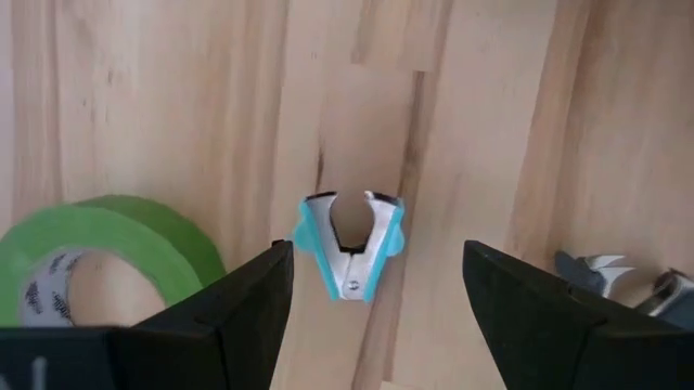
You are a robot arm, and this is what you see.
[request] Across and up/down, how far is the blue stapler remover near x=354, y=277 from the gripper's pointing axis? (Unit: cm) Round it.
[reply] You'd move 1 cm left and 3 cm down.
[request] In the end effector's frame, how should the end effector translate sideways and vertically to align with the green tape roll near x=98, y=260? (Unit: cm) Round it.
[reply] It's 15 cm left and 4 cm down.
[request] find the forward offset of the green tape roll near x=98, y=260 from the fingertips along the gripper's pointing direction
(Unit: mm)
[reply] About 69 mm.
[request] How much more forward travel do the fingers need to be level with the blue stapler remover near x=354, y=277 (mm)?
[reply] The blue stapler remover near x=354, y=277 is 43 mm ahead.
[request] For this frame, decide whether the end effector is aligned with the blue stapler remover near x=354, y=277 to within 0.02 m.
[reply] no
